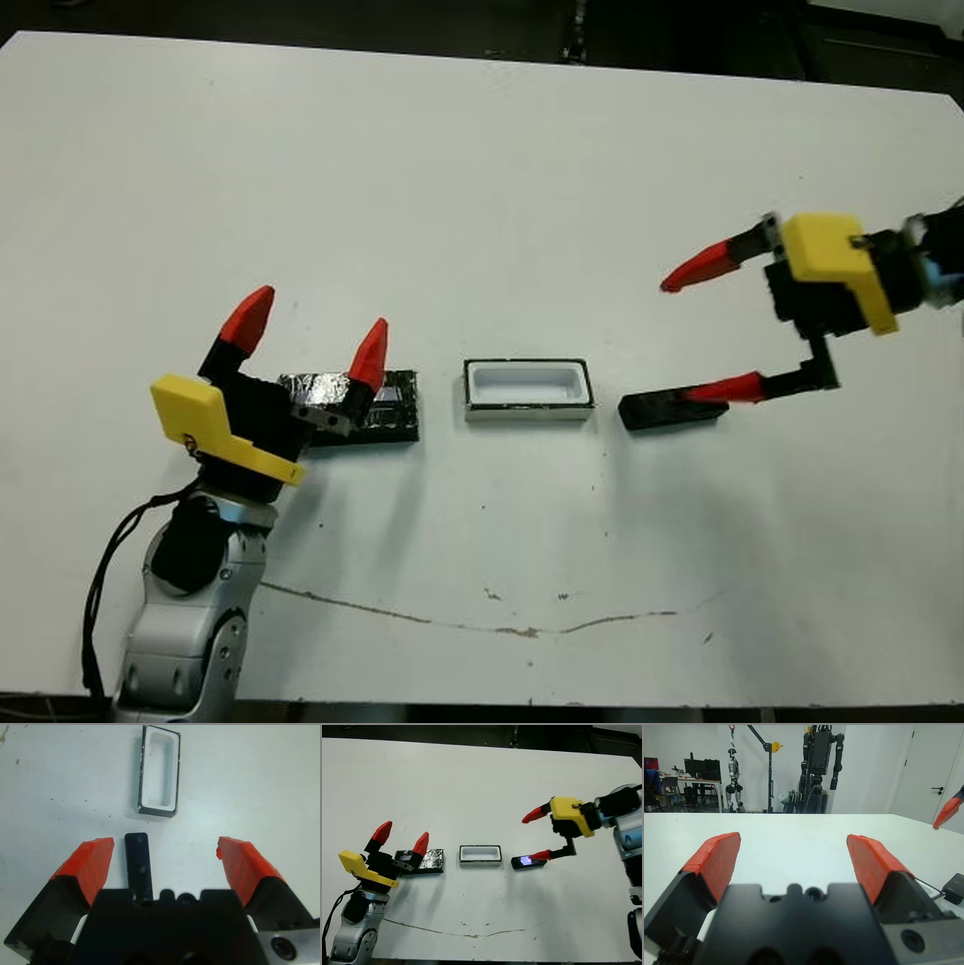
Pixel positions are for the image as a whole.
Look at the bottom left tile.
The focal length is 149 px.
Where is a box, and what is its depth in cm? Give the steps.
Position in the image: (158, 771)
Opposite edges: (140, 770), (179, 772)
Size in pixels = √((179 − 140)² + (772 − 770)²) = 39 px
Actual size ≈ 4.7 cm
Distance = focal length × actual size / size in pixels = 149 × 4.7 / 39 = 18.0 cm
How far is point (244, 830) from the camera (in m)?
0.23
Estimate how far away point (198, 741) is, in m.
0.21
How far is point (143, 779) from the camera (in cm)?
17.5
